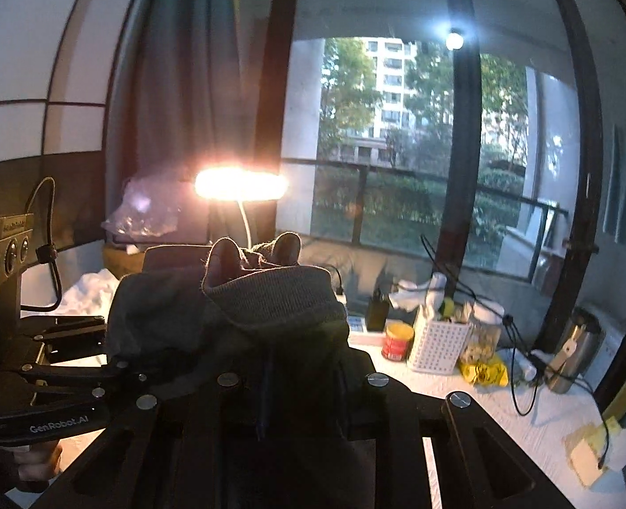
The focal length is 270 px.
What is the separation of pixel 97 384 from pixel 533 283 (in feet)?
2.520

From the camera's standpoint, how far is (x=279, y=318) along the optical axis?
89mm

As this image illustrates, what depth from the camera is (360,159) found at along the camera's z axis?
22.99 inches

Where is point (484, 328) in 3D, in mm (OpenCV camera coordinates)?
(309, 132, 410)

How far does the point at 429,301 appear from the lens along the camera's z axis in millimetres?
479

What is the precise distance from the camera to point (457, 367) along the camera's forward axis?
465 millimetres

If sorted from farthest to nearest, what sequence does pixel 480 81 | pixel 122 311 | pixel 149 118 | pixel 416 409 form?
1. pixel 149 118
2. pixel 480 81
3. pixel 122 311
4. pixel 416 409

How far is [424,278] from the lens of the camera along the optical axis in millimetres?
609

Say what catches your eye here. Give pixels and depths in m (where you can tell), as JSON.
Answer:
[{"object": "ribbed band", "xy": [273, 293]}, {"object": "red tin", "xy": [398, 343], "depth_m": 0.484}, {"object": "white basket", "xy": [437, 344], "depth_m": 0.439}, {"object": "white textured table", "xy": [495, 414]}, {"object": "yellow packet", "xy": [484, 372], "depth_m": 0.398}]

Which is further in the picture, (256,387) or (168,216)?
(168,216)

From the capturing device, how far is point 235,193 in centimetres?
47.0

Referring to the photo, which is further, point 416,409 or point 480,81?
point 480,81

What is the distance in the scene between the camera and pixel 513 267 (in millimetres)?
521

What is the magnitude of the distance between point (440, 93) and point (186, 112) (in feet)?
1.995

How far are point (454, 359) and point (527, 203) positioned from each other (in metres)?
0.386

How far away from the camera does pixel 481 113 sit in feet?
1.492

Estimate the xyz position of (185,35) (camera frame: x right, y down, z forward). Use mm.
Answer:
(-331, -586, 493)

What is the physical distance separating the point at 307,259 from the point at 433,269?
305 millimetres
